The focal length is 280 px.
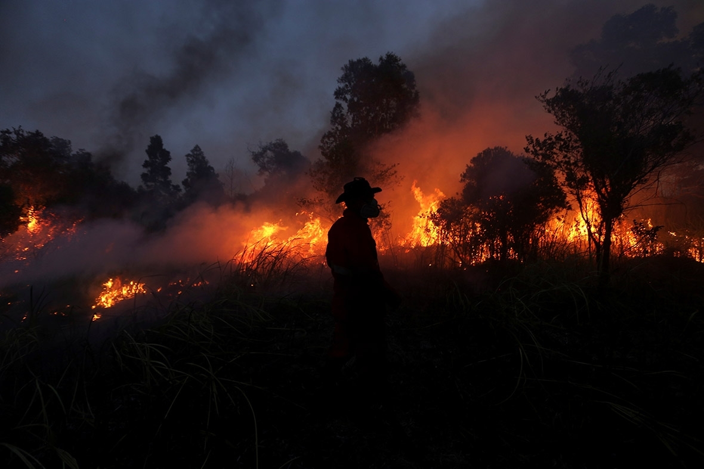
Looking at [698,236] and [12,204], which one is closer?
[698,236]

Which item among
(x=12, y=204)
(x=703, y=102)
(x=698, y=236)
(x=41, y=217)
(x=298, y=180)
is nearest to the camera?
(x=703, y=102)

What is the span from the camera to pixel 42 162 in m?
11.3

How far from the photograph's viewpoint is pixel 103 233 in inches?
443

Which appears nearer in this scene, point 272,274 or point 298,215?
point 272,274

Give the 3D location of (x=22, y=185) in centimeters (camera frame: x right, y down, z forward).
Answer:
(-1272, -189, 1073)

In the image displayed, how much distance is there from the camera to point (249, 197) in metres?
17.5

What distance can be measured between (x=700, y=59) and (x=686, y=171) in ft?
16.9

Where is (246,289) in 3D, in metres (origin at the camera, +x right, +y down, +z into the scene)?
(-2.04, 1.06, 5.38)

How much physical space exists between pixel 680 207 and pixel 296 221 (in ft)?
49.7

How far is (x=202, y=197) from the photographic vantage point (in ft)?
86.8

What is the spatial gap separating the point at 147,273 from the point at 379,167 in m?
9.42

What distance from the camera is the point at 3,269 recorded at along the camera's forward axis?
835 centimetres

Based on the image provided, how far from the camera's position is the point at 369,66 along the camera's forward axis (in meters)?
12.3

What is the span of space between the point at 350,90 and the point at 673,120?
36.0 ft

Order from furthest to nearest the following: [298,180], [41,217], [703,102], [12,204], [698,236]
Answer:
[298,180], [41,217], [12,204], [698,236], [703,102]

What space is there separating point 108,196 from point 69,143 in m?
5.49

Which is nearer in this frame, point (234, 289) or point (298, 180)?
point (234, 289)

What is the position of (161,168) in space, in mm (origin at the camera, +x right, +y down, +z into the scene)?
(-20037, -6920, 29328)

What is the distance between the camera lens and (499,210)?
21.4 feet

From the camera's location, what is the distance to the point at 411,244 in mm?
10523

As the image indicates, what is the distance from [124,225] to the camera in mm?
12188

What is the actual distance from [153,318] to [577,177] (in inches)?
283
